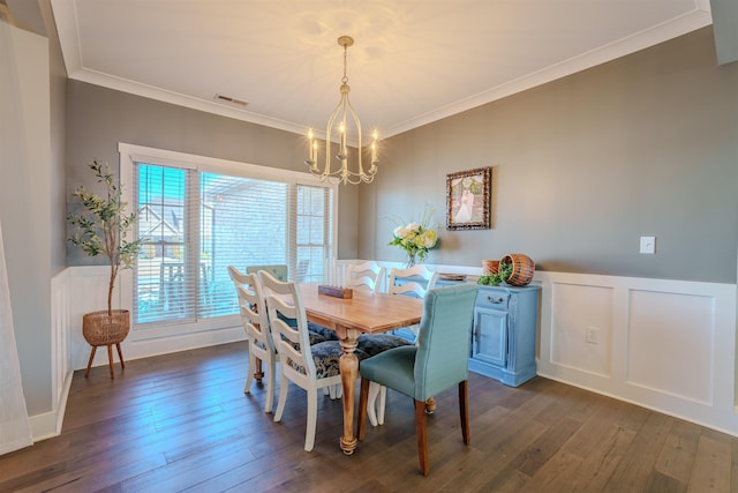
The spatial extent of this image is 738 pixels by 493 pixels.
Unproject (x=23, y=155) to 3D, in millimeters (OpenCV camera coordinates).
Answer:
(-2004, -528, 1972)

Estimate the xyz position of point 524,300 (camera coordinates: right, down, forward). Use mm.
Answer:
(1332, 465, 2918)

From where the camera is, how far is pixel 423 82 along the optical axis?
3.21 m

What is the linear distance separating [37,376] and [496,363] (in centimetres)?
326

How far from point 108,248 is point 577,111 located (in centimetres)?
428

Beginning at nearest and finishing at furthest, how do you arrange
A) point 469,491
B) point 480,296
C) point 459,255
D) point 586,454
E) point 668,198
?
point 469,491 < point 586,454 < point 668,198 < point 480,296 < point 459,255

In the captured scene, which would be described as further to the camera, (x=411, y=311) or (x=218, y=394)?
(x=218, y=394)

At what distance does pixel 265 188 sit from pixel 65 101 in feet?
6.39

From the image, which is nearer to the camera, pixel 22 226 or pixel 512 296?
pixel 22 226

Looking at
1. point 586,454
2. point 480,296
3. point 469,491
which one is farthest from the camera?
point 480,296

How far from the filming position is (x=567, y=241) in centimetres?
294

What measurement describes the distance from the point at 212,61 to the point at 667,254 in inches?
152

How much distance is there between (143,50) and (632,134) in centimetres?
391

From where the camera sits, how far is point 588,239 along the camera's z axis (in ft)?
9.26

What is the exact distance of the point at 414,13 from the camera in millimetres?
2232

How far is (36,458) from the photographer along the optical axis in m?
1.85

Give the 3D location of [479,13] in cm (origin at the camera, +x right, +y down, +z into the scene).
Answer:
(72, -153, 223)

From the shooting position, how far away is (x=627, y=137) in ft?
8.61

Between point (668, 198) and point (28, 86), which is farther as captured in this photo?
point (668, 198)

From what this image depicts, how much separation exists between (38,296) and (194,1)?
2.05 metres

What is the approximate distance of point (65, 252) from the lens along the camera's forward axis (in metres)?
2.95

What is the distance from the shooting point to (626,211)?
2623mm

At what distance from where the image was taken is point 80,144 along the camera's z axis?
10.2 feet
